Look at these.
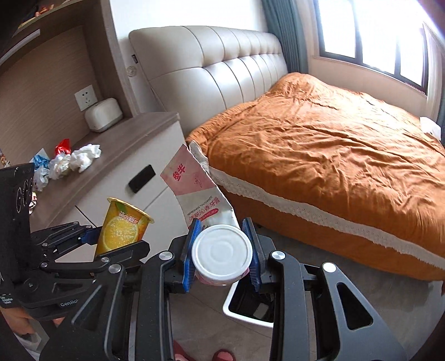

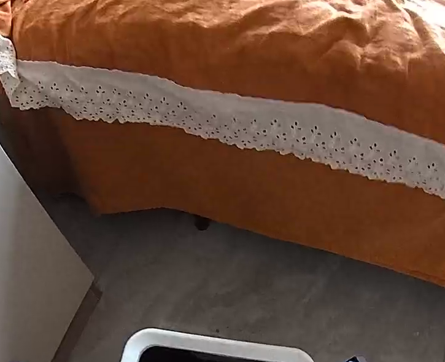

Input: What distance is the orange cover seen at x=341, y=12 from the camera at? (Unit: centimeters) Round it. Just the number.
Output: 39
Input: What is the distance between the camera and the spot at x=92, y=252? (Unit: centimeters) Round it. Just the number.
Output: 80
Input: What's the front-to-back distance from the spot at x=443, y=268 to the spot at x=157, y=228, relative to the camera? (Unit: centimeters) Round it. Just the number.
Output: 32
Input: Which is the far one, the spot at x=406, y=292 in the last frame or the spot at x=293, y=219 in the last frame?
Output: spot at x=406, y=292 in the last frame
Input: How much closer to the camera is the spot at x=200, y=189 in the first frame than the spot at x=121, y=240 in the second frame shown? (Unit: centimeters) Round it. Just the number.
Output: 65
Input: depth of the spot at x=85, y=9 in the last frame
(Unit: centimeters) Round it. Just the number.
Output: 45
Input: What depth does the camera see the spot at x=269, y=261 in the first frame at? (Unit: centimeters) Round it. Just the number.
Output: 7
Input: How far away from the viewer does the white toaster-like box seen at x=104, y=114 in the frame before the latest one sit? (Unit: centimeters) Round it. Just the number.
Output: 42
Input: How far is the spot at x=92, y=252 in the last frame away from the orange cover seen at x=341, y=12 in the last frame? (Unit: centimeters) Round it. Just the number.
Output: 69
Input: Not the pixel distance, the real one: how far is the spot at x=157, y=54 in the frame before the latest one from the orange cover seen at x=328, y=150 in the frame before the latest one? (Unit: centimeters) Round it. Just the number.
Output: 82
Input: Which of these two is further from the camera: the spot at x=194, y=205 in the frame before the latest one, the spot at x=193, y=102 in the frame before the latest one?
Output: spot at x=193, y=102 in the frame before the latest one
